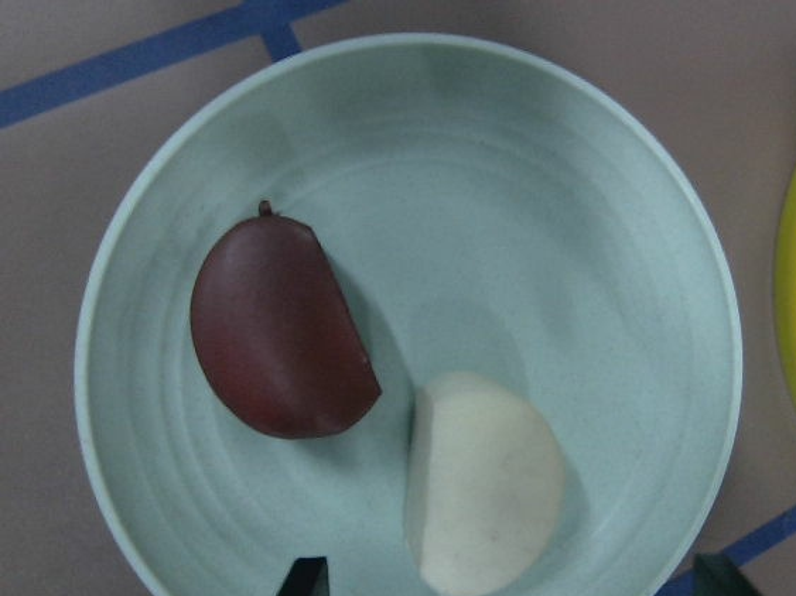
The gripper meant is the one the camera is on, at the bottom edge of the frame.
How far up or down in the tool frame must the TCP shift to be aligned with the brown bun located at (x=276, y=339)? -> 2.3 inches up
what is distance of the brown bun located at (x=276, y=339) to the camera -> 6.5 inches
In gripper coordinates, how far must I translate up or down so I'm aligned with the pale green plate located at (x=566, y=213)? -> 3.7 inches up
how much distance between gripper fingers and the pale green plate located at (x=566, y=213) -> 4.6 inches
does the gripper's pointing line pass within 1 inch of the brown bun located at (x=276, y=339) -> no
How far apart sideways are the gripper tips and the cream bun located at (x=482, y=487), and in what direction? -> 0.2 inches left
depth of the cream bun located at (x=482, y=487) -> 7.2 inches
